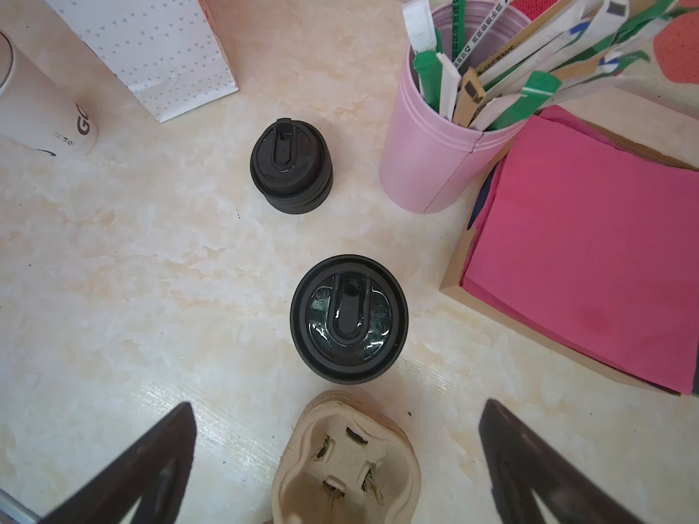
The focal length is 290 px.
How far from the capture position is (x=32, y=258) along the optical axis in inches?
12.91

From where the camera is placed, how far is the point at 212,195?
1.152 ft

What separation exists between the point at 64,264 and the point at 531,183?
532 mm

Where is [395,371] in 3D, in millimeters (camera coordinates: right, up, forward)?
(49, -110, 325)

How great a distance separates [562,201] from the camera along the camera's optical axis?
0.311 m

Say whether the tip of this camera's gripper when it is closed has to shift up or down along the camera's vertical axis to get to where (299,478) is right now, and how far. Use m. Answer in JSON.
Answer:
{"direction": "down", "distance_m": 0.126}

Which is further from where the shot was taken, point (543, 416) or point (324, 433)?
point (543, 416)

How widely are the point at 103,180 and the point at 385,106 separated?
36.9 centimetres

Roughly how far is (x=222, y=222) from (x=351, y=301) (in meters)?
0.216

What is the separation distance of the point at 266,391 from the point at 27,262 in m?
0.320

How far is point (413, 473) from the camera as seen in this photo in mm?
238

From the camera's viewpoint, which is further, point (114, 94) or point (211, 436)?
point (114, 94)

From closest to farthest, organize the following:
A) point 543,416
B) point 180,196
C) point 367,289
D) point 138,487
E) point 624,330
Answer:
1. point 138,487
2. point 367,289
3. point 624,330
4. point 543,416
5. point 180,196

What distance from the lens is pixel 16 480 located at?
0.948 feet

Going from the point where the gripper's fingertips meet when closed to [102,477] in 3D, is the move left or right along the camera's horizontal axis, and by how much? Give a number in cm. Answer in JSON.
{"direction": "left", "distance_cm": 5.2}

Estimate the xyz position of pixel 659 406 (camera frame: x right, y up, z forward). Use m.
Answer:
(0.325, -0.142, 0.331)

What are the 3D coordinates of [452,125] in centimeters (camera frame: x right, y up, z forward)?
(7.2, 9.0, 20.9)

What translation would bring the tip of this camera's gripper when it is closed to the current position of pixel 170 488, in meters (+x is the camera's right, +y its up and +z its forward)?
(-0.048, -0.013, -0.012)

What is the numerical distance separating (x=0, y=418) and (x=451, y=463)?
18.79 inches

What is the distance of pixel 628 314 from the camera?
0.297 meters

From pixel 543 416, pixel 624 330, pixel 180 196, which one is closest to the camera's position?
pixel 624 330

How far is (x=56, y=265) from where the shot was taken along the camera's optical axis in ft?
1.076

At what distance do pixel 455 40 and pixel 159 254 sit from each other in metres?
0.361

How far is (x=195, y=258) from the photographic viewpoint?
337 millimetres

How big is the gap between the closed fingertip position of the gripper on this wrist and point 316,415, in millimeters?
159

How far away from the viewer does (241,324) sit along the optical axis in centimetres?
32.6

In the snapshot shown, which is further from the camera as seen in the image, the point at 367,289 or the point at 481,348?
the point at 481,348
